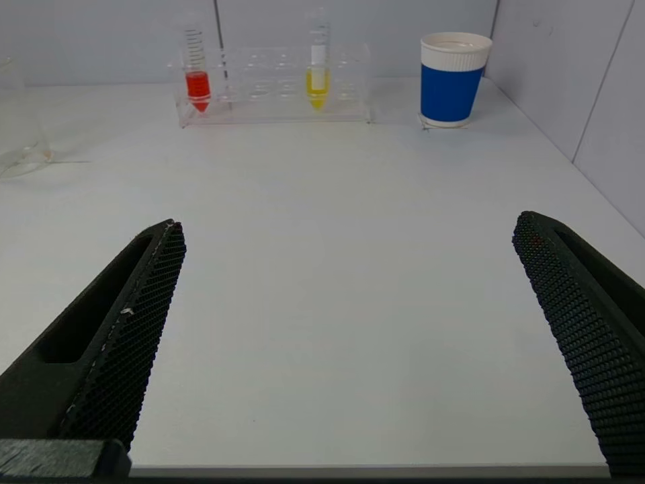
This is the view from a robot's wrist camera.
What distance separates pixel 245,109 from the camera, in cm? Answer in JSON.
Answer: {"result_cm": 56}
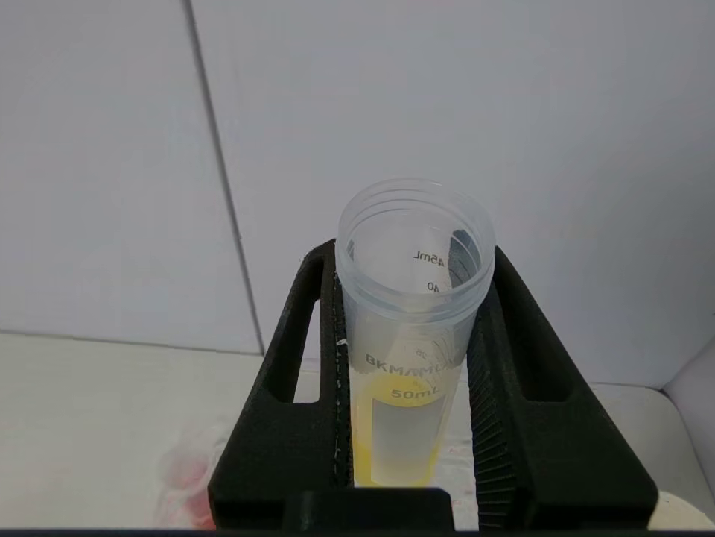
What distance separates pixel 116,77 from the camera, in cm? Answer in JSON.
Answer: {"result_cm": 27}
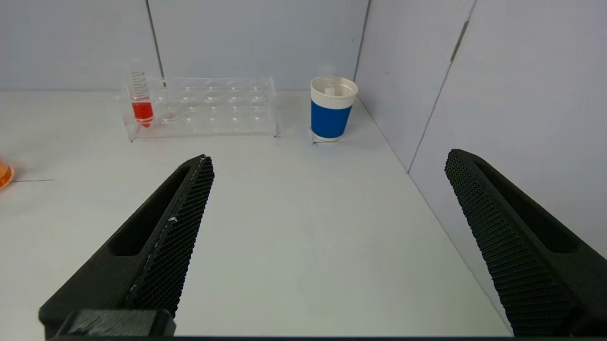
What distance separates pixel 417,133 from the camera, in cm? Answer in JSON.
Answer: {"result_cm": 46}
